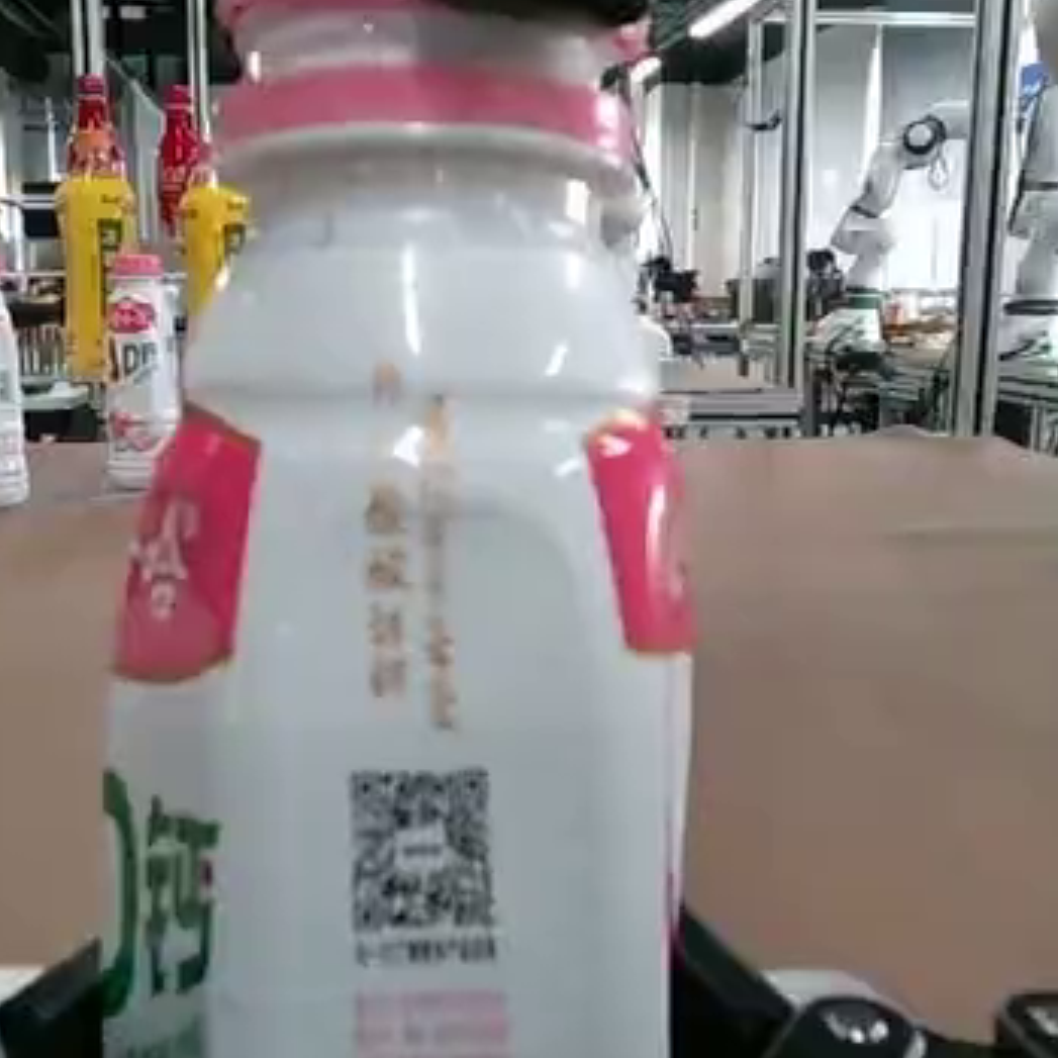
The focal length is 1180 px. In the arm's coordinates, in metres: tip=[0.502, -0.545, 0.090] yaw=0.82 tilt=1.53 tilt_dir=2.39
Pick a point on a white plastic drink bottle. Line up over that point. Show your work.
White plastic drink bottle: pixel (401, 729)
Where the gripper would land: below the image
Offset right in the image ≈ 0.002 m
Offset up in the image ≈ -0.054 m, after correcting for the viewing angle (in raw pixels, the point is above the landing spot)
Image right, in the arm's axes = (cos(yaw), sin(yaw)) = (cos(0.82), sin(0.82)) = (0.682, 0.731)
Image up, in the arm's axes = (-sin(yaw), cos(yaw)) = (-0.731, 0.682)
Move = offset right × image right + offset up × image up = 0.002 × (0.682, 0.731) + (-0.054) × (-0.731, 0.682) = (0.041, -0.035) m
Target = tip + move = (0.502, -0.545) + (0.041, -0.035) = (0.543, -0.580) m
Length of the move = √(0.041² + (-0.035)²) = 0.054 m
Lined up to begin with (within 0.02 m)? 0.054 ≥ 0.02, so no
